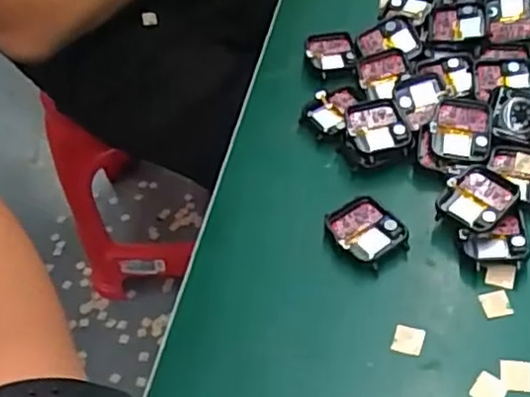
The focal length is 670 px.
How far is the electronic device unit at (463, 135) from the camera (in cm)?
42.5
